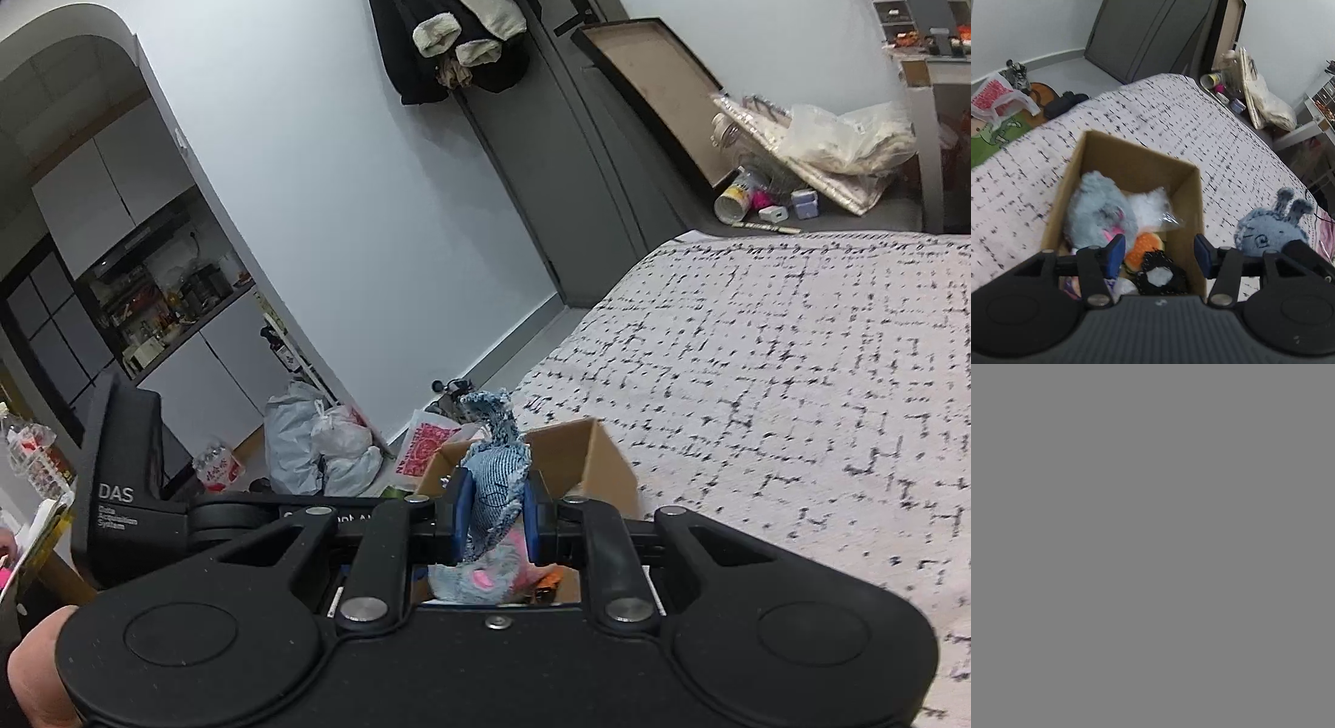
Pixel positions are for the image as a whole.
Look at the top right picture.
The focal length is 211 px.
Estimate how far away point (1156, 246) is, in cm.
25.4
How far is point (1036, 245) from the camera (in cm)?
22.1
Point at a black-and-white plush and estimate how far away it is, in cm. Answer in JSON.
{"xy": [1159, 271], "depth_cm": 21.8}
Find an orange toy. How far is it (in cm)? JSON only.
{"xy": [1142, 248], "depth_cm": 25.1}
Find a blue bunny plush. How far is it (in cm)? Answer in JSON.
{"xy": [1272, 229], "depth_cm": 13.0}
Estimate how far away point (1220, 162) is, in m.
0.478
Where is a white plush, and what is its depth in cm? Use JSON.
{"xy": [1149, 205], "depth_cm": 27.5}
